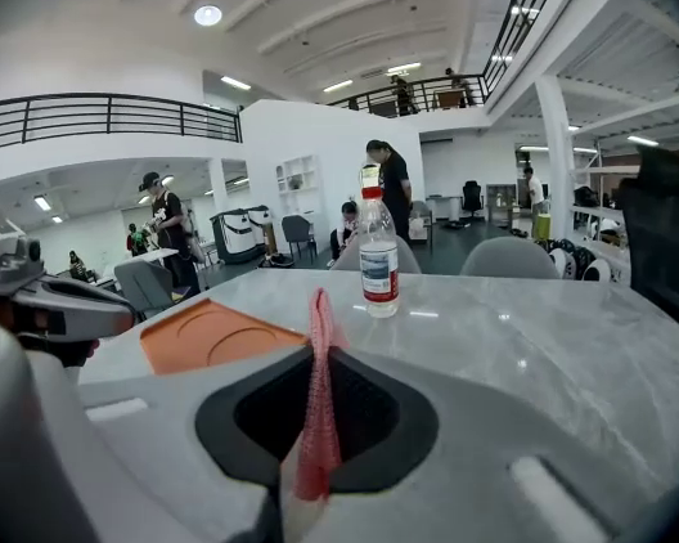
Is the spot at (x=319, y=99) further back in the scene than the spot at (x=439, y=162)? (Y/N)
Y
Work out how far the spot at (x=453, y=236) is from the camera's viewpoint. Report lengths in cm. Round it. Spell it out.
three hundred sixty-one centimetres
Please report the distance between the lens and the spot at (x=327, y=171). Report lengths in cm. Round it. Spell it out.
three hundred thirty-five centimetres
